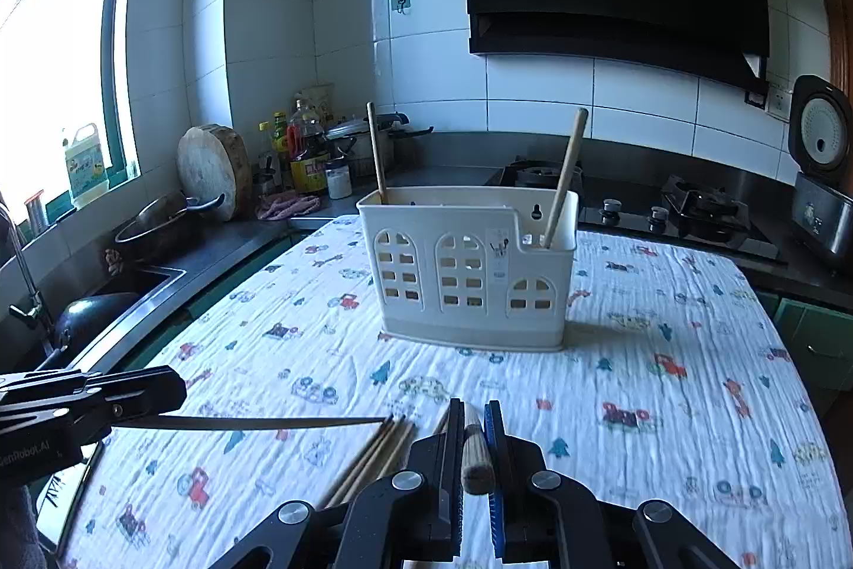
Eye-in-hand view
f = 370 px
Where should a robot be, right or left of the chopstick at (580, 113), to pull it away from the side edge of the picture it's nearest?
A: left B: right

A

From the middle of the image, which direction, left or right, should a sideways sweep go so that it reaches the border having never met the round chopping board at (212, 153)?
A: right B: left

A

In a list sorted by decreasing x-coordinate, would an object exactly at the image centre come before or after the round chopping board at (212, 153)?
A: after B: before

B

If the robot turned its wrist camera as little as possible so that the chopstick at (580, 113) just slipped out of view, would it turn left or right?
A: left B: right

A

